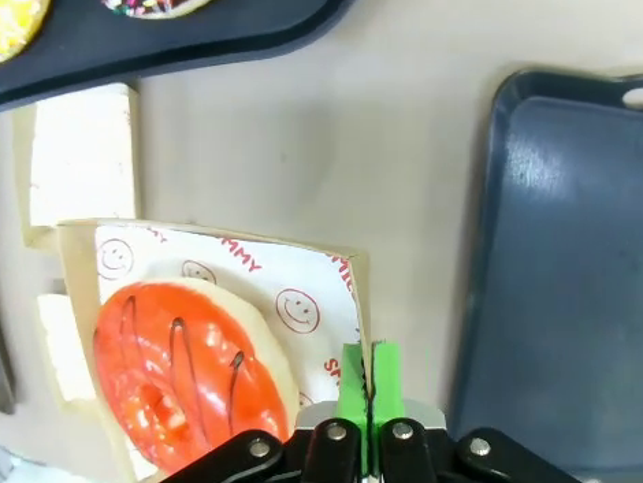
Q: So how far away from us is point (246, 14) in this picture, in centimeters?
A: Approximately 33.4 centimeters.
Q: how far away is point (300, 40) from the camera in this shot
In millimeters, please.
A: Approximately 321 millimeters.
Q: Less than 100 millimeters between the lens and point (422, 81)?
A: No.
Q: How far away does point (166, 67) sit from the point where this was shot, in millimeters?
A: Approximately 343 millimeters.
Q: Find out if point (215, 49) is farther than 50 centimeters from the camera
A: No.
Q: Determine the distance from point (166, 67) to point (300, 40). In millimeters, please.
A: Approximately 104 millimeters.
